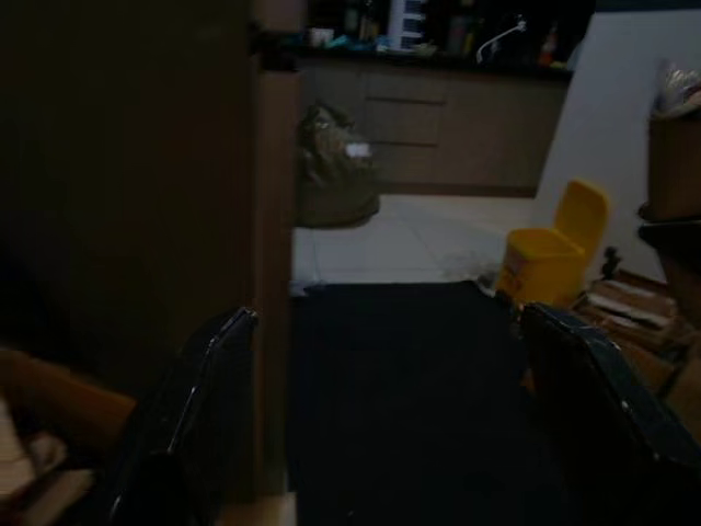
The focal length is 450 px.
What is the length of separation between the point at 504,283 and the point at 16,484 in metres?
1.312

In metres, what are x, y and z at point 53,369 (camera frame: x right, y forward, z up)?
(-0.335, 0.491, -0.121)

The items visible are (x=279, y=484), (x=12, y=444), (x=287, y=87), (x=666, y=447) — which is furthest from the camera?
(x=279, y=484)

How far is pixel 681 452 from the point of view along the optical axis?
2.48 inches

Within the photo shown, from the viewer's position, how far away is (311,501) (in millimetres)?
836

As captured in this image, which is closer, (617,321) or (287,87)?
(287,87)

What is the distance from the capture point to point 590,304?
101.1cm

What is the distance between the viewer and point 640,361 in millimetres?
928

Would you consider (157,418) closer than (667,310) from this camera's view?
Yes

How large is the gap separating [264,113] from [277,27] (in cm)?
9.7

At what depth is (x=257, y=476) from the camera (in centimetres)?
81.3

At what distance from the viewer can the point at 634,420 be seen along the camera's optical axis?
68 mm

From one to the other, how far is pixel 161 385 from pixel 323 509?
0.873m

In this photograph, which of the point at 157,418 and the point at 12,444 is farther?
the point at 12,444

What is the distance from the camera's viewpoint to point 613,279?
106.9cm

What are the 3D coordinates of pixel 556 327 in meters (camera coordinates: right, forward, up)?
(0.041, 0.090, -0.013)

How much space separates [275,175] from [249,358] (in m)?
0.505

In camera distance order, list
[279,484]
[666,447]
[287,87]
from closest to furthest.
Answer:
1. [666,447]
2. [287,87]
3. [279,484]

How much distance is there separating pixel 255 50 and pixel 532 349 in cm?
51.3

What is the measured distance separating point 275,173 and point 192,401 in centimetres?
53.3

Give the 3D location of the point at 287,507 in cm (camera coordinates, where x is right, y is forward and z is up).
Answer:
(-12.4, 82.2, -45.9)

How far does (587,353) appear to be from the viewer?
0.080 meters

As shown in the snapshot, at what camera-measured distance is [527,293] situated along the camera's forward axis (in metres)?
1.335
